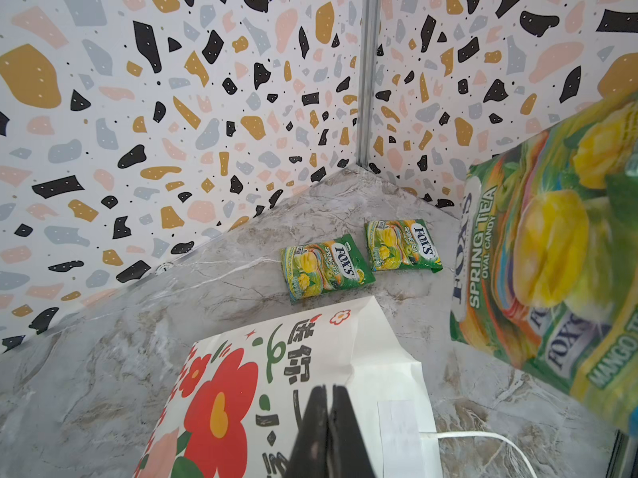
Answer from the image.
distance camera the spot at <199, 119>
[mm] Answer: Roughly 523 mm
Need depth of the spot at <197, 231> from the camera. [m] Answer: Roughly 0.628 m
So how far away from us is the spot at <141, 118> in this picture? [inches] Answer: Roughly 18.4 in
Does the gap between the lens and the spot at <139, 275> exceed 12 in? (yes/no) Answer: Yes
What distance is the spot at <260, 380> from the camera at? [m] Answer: Roughly 0.207 m
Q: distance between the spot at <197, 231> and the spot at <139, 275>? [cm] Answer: Roughly 14.3 cm
